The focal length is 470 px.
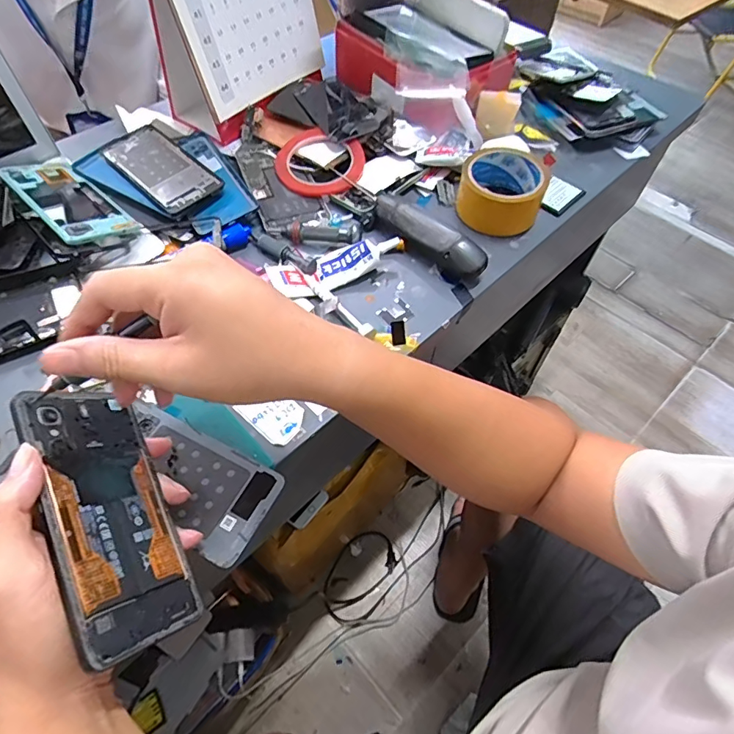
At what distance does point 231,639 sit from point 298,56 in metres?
0.85

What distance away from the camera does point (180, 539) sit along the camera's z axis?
1.015 ft

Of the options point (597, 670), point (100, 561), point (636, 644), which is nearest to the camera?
point (100, 561)

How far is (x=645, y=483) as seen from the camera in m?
0.30

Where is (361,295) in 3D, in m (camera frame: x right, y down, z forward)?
(-0.006, -0.073, 0.479)

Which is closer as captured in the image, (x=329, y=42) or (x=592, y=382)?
(x=329, y=42)

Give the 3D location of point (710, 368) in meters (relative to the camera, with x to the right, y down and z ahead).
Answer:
(0.958, 0.003, 1.316)

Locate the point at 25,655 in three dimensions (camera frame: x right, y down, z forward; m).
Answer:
(-0.166, 0.140, 0.229)

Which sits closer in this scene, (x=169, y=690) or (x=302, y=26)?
(x=302, y=26)

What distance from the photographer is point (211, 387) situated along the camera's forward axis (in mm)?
240

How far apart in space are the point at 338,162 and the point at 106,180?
264mm

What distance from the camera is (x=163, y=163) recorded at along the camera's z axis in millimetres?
546

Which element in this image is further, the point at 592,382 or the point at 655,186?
the point at 655,186

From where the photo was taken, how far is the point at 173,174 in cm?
53.7

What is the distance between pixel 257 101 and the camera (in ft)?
2.00

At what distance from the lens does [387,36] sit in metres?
0.59

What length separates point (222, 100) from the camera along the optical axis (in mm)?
578

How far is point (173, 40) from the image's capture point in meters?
0.54

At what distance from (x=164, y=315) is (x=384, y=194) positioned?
0.36 meters

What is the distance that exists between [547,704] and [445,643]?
23.91 inches

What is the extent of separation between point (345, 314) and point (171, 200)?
241 millimetres

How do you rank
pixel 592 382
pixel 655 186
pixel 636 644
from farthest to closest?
pixel 655 186 → pixel 592 382 → pixel 636 644

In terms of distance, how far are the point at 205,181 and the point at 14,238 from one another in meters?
0.20
